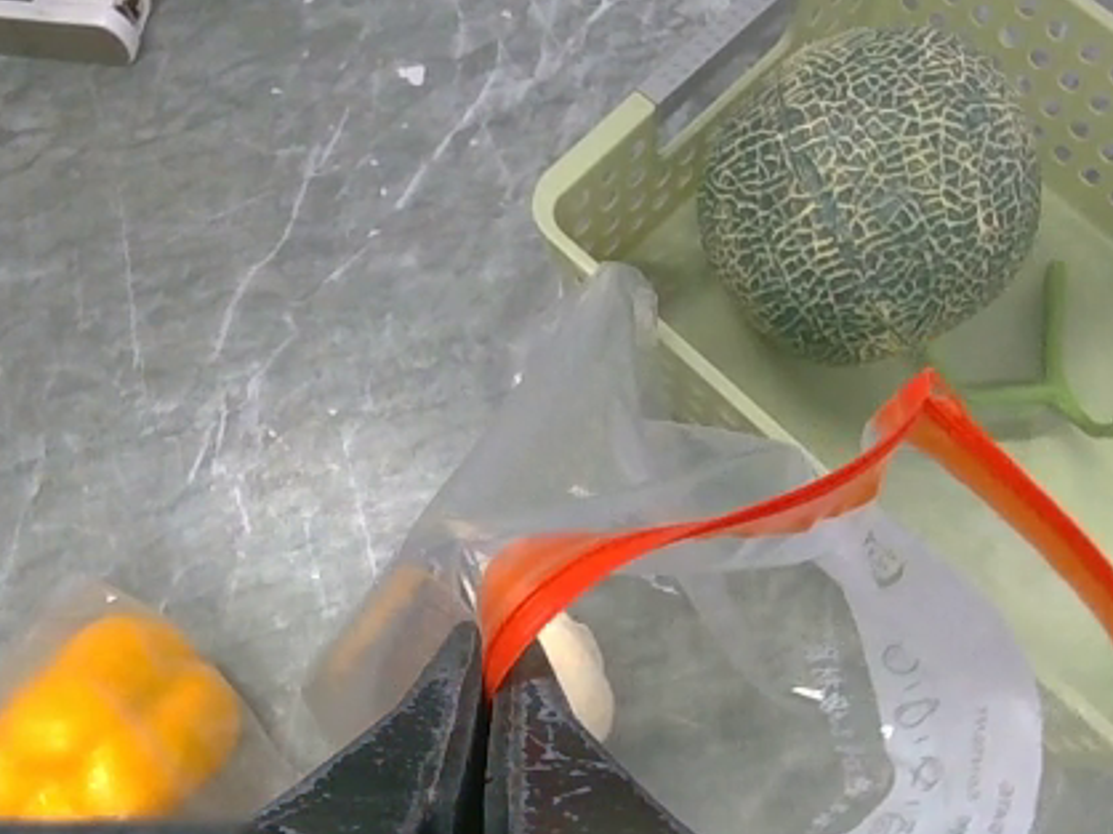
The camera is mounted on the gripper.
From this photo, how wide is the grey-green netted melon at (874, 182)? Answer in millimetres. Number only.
110

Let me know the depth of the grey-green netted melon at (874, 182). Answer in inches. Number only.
12.7

